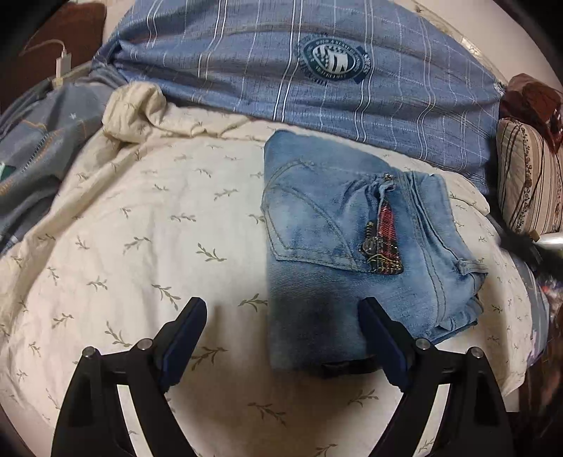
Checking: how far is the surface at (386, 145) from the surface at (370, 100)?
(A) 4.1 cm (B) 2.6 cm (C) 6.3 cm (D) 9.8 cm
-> D
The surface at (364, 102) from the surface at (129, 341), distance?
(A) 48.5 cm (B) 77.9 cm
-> A
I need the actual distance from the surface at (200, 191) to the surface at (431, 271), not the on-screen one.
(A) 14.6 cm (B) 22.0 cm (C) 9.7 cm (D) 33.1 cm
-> B
